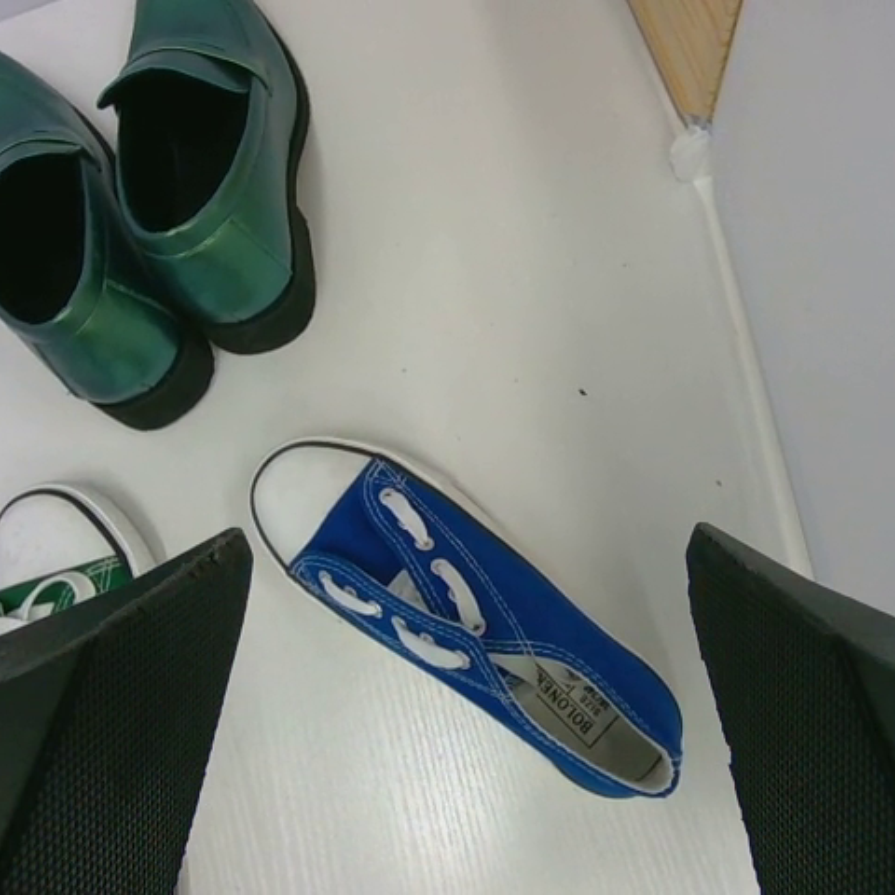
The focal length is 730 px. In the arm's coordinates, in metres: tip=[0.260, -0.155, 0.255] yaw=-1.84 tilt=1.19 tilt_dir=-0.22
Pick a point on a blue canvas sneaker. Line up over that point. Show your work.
Blue canvas sneaker: at (480, 625)
Spot straight below the gripper: (521, 617)
Offset right in the image ~ -0.019 m
Offset up in the image ~ -0.003 m
Image right, in the arm's axes = (cos(yaw), sin(yaw)) = (cos(-1.84), sin(-1.84)) = (-0.266, -0.964)
Image up, in the arm's axes = (-sin(yaw), cos(yaw)) = (0.964, -0.266)
Move = offset right * image right + offset up * image up = -0.019 * (-0.266, -0.964) + (-0.003) * (0.964, -0.266) = (0.002, 0.019) m
New position = tip + move = (0.260, -0.155) + (0.002, 0.019) = (0.262, -0.136) m
Length of the move = sqrt(0.002**2 + 0.019**2) = 0.019 m
Lined up before moving (within 0.02 m)? 0.019 < 0.02, so yes
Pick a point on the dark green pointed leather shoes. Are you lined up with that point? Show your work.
Dark green pointed leather shoes: at (144, 206)
Spot straight below the gripper: (521, 617)
Offset right in the image ~ -0.189 m
Offset up in the image ~ 0.210 m
Image right, in the arm's axes = (cos(yaw), sin(yaw)) = (cos(-1.84), sin(-1.84)) = (-0.266, -0.964)
Image up, in the arm's axes = (-sin(yaw), cos(yaw)) = (0.964, -0.266)
Move = offset right * image right + offset up * image up = -0.189 * (-0.266, -0.964) + 0.210 * (0.964, -0.266) = (0.253, 0.126) m
New position = tip + move = (0.260, -0.155) + (0.253, 0.126) = (0.513, -0.029) m
Length of the move = sqrt(0.253**2 + 0.126**2) = 0.283 m
Lined up (within 0.02 m)? 0.283 >= 0.02, so no
